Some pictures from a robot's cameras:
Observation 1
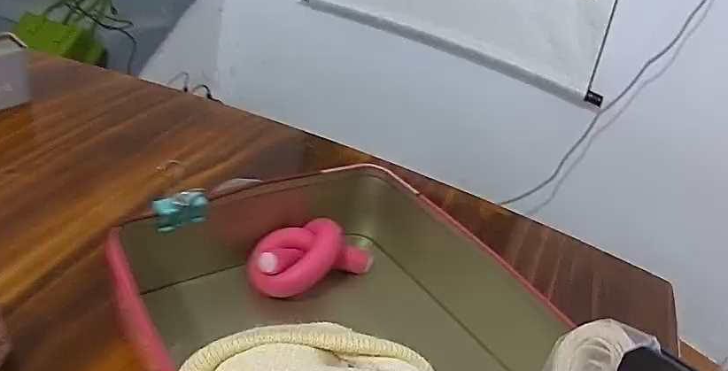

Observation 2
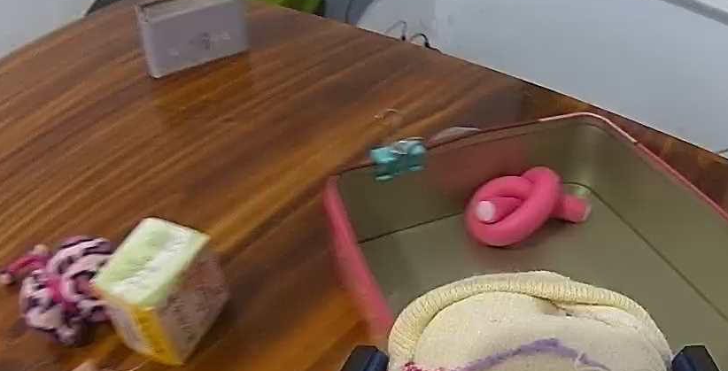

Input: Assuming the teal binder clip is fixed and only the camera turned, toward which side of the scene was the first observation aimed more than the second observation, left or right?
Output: right
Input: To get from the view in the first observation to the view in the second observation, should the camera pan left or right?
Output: left
